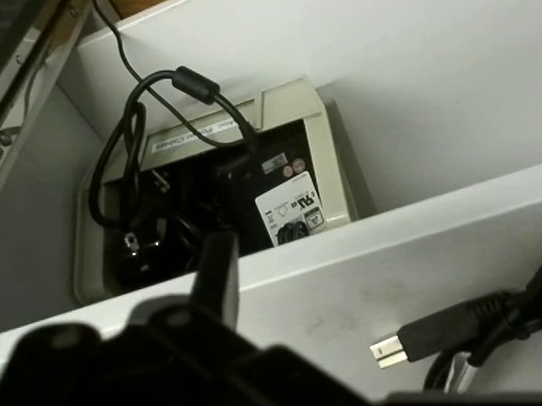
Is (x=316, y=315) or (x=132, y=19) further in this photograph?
(x=132, y=19)

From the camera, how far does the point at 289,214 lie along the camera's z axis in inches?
17.94

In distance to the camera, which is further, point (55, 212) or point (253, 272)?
point (55, 212)

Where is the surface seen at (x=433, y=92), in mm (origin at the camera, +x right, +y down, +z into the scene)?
(137, -93, 519)

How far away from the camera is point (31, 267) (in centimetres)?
45.0

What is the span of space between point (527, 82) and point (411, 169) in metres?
0.123

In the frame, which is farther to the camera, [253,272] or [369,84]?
[369,84]

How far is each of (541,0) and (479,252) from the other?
32.8 cm

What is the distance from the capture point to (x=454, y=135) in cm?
54.6

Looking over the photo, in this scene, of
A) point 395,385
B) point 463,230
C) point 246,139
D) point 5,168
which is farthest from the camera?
point 246,139

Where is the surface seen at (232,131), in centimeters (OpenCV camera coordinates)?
(-2.9, -5.4, 47.5)

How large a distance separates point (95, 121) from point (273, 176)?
203mm

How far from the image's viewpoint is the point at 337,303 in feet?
0.776

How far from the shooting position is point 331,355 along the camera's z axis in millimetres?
256

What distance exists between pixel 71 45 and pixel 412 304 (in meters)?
0.391

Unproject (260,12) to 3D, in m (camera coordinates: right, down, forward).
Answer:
(-0.008, -0.148, 0.487)

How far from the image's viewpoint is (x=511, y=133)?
1.770ft

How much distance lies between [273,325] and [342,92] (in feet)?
1.051

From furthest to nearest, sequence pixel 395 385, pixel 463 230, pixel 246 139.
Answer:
1. pixel 246 139
2. pixel 395 385
3. pixel 463 230

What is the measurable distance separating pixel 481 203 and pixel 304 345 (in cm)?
9.2

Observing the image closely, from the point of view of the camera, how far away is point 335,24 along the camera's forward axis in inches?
19.25

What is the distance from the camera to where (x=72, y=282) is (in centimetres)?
49.4

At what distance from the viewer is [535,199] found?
0.204 meters
